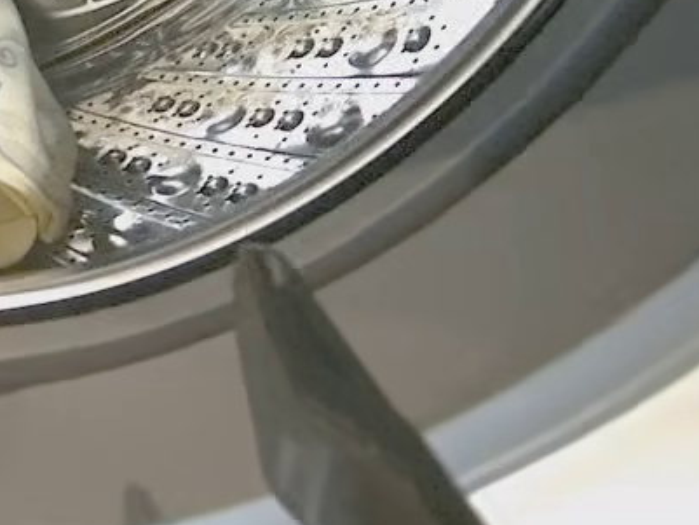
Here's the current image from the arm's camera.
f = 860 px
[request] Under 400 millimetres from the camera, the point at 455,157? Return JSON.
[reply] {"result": true}
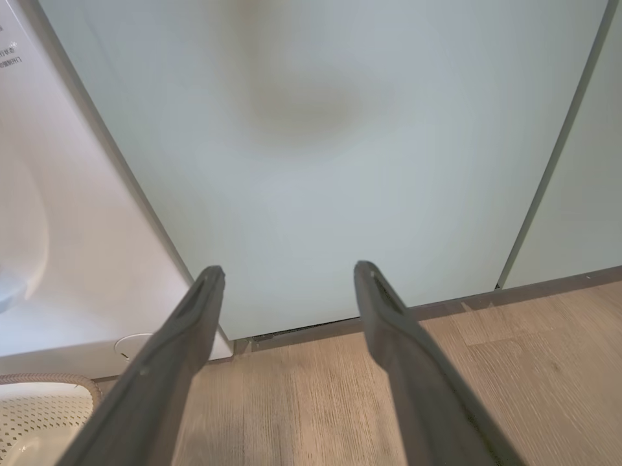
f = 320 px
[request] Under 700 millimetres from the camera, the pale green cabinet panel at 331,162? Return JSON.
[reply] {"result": true}
